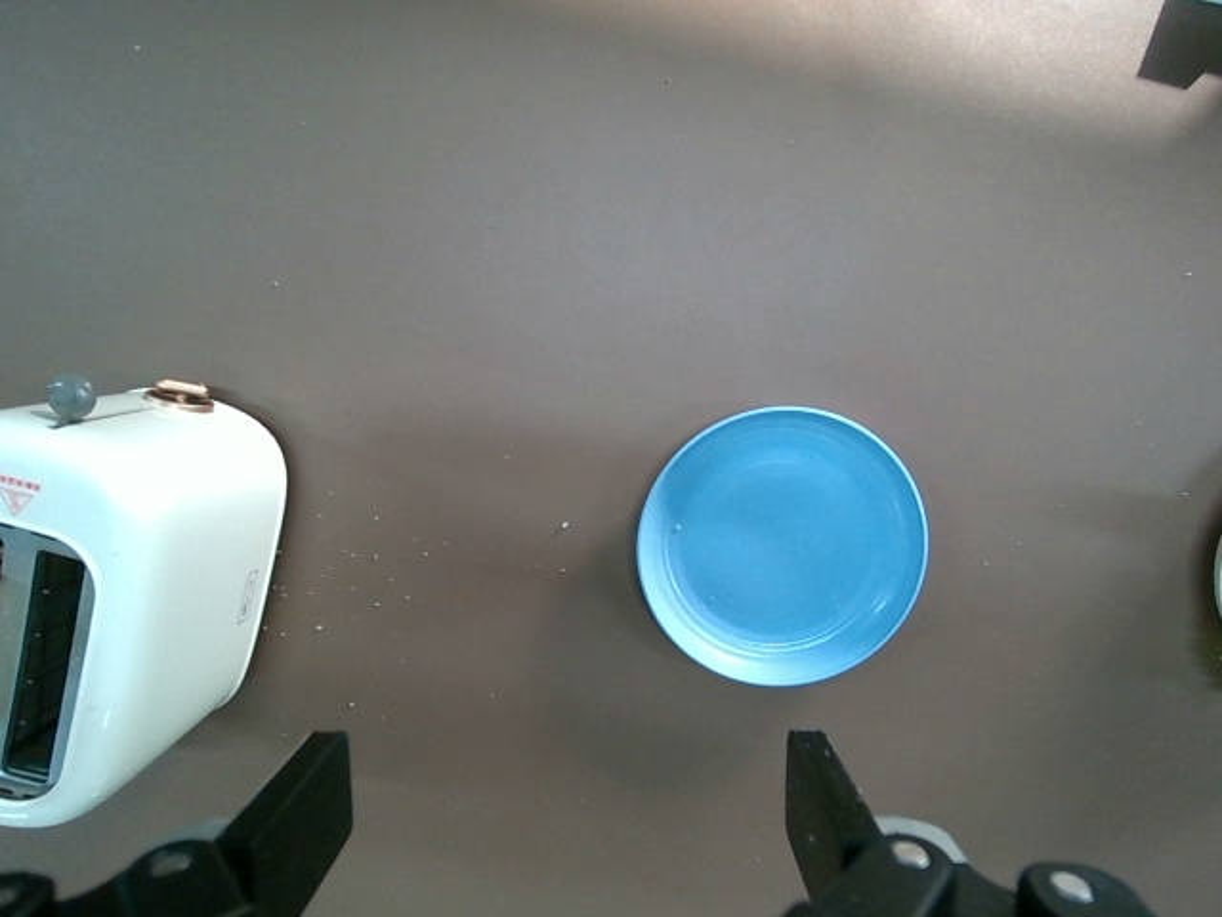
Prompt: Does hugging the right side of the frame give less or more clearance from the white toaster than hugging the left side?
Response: more

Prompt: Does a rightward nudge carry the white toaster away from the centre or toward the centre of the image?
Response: toward the centre

